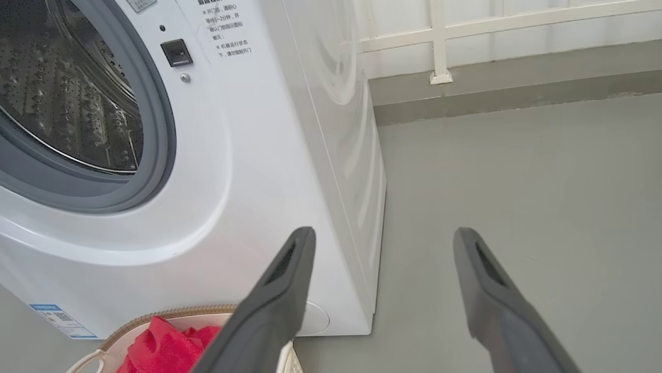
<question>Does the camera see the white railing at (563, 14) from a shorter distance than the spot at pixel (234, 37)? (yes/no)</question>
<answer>no</answer>
